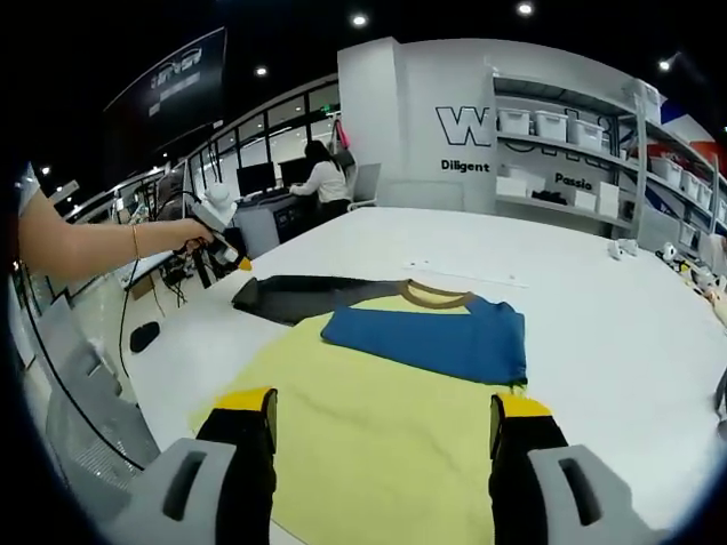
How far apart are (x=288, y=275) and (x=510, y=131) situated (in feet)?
6.688

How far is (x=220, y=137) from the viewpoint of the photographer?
4.154 metres

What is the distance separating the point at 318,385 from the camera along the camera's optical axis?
0.272 metres

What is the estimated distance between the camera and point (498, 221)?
85.7 centimetres

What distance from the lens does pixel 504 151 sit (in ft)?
6.466

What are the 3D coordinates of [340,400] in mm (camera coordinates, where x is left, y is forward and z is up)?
(29, 251, -148)

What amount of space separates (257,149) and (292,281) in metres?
4.528

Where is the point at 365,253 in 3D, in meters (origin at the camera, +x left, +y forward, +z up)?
(-0.005, 0.650, 0.052)

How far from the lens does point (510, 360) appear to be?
0.252 metres

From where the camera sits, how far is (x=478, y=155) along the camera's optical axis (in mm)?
2143

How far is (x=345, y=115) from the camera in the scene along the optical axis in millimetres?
2332

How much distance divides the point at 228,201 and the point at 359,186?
2.130 meters

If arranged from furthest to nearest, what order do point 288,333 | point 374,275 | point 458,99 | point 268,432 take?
point 458,99
point 374,275
point 288,333
point 268,432

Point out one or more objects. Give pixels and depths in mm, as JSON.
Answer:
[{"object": "garment", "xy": [376, 422], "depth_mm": 219}, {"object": "seated person", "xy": [322, 179], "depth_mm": 2050}]

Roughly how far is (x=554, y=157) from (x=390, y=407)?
9.218 ft

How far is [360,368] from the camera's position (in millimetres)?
292

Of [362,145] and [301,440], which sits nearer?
[301,440]

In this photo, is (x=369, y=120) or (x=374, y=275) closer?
(x=374, y=275)
